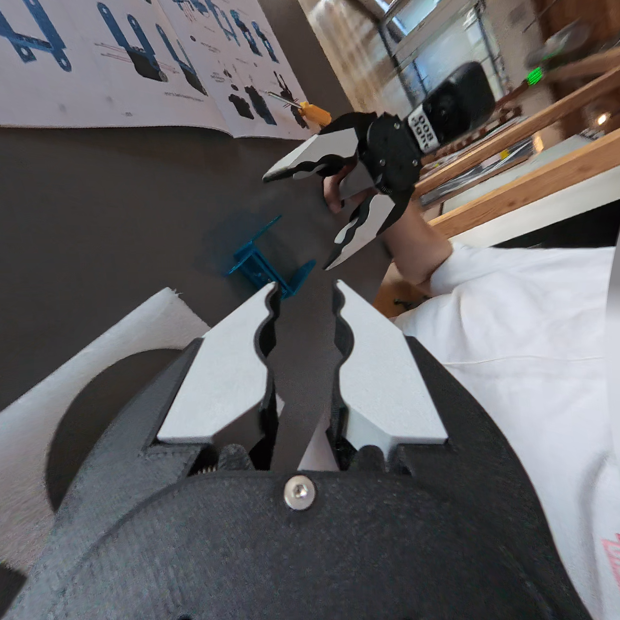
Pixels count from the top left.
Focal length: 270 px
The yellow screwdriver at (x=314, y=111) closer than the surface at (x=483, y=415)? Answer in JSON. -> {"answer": false}
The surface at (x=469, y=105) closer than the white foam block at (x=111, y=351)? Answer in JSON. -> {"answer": false}
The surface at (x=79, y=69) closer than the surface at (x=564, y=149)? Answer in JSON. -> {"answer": true}
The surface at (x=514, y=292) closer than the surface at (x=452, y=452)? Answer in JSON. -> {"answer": false}
